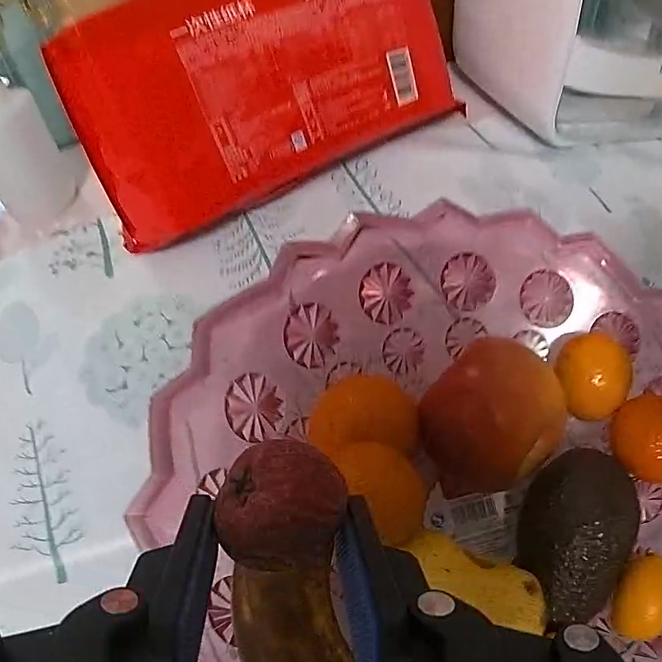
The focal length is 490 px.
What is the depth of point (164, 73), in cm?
22.4
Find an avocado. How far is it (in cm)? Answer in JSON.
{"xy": [578, 514], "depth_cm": 15.6}
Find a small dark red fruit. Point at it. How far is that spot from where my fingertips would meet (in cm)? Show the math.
Where the fingertips would meet: at (267, 515), depth ≈ 13.1 cm
Small dark red fruit: at (282, 496), depth ≈ 10.3 cm
Ahead = object depth − fingertip depth = 10.3 − 13.1 = -2.8 cm
Right of the fingertips ≈ 0.3 cm
Down from the fingertips ≈ -1.1 cm
Distance = √(ahead² + right² + down²) = √((-2.8)² + 0.3² + (-1.1)²) = 3.0 cm
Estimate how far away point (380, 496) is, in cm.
15.6
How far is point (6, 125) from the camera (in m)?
0.270
